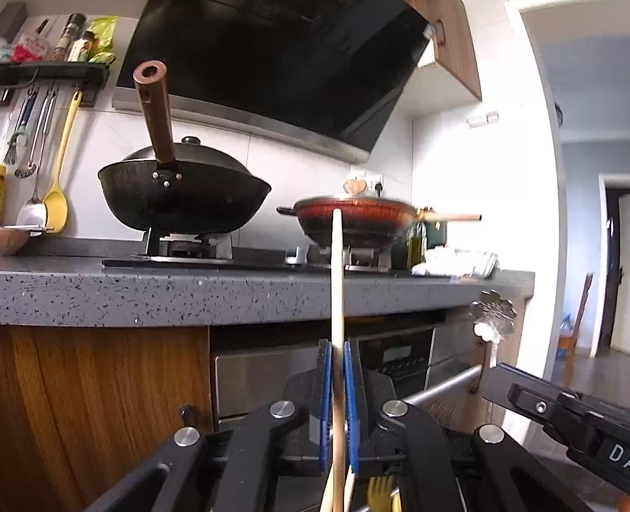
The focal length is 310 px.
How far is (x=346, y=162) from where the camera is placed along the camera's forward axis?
111.8 centimetres

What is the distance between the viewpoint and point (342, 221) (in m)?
0.688

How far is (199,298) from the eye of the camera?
255 millimetres

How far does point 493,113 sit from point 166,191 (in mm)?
1201

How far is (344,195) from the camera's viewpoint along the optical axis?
691 millimetres

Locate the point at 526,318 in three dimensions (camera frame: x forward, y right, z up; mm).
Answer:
(869, 738, -211)

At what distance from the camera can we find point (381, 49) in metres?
0.841

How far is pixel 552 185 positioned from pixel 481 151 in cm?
33.2

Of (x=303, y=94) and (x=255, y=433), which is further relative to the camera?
(x=303, y=94)

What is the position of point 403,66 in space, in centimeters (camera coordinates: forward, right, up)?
(90.0, 29.6, 67.8)

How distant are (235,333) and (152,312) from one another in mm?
124

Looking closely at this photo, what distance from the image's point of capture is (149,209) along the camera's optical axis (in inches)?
17.35

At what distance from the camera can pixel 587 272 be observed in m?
2.318

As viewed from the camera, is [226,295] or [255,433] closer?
[255,433]

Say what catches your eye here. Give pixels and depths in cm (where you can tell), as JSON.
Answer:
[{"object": "red-brown lidded pan", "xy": [354, 216], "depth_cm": 67.7}, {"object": "pale wooden chopstick", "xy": [337, 288]}, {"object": "speckled grey stone desk", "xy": [140, 293], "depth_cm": 22.5}, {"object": "black wok", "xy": [185, 194], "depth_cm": 44.2}]

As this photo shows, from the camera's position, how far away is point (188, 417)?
258 mm

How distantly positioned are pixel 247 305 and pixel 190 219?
27.3cm

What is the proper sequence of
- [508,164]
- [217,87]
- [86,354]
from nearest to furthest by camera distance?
[86,354] < [217,87] < [508,164]
